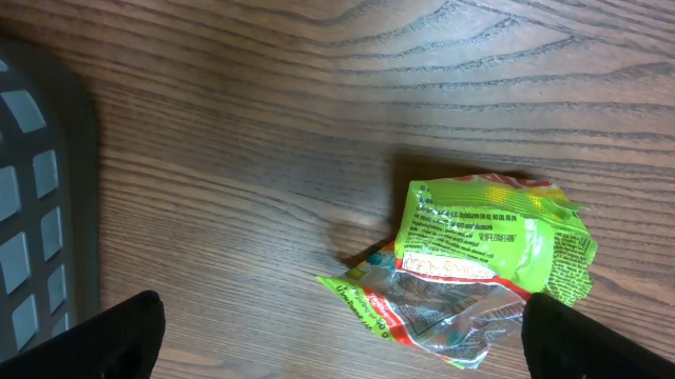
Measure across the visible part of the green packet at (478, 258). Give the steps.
Real size ≈ 12.6 cm
Opposite edges: (397, 341), (553, 184)
Size in the image = sqrt((553 - 397)^2 + (341 - 184)^2) = 221 px
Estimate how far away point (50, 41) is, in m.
0.189
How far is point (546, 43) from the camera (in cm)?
17.2
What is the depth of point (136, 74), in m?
0.193
